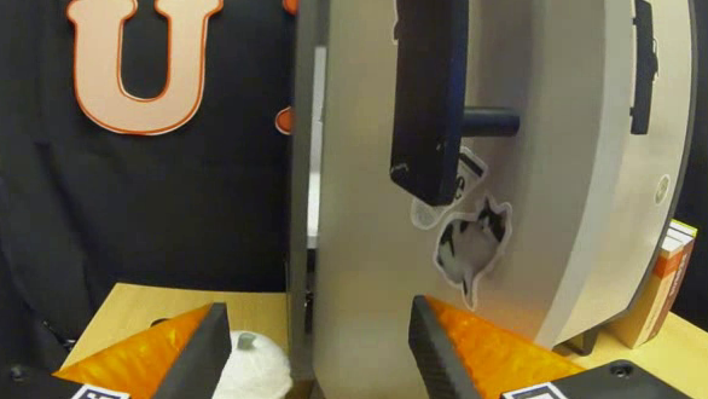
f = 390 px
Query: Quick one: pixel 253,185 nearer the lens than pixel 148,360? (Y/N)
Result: N
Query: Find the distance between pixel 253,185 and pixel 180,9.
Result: about 40.1cm
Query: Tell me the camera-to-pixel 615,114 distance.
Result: about 8.8cm
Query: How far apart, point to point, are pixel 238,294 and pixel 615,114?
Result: about 80.4cm
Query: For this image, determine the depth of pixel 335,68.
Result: about 29.2cm
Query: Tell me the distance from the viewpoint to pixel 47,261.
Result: about 66.9cm
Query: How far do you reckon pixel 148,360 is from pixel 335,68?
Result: about 26.7cm
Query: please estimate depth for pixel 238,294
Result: about 78.2cm
